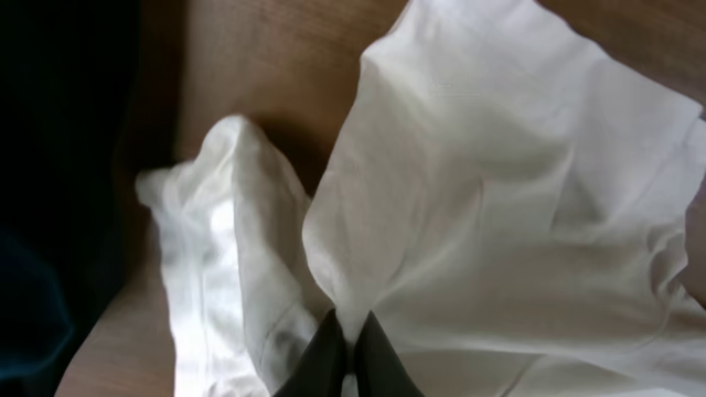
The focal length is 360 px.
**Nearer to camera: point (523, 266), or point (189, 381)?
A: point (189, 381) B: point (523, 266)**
B: point (523, 266)

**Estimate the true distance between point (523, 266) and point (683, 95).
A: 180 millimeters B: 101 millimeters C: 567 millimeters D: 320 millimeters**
B: 101 millimeters

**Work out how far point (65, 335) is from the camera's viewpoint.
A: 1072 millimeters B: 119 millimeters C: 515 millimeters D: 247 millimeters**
B: 119 millimeters

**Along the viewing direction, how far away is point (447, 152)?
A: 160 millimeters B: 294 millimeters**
A: 160 millimeters

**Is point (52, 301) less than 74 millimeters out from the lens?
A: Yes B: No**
B: No

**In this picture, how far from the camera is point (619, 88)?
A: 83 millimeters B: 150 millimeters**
B: 150 millimeters

